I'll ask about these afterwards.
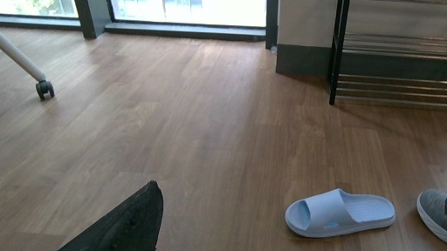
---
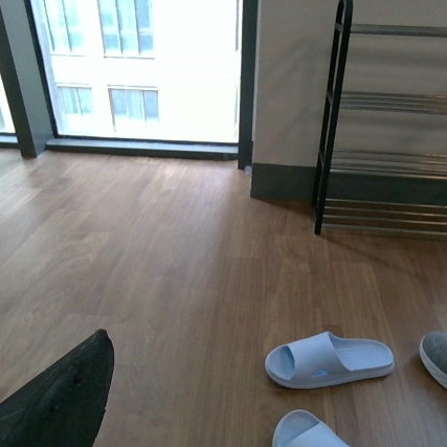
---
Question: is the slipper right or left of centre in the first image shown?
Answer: right

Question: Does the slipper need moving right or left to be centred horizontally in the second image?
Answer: left

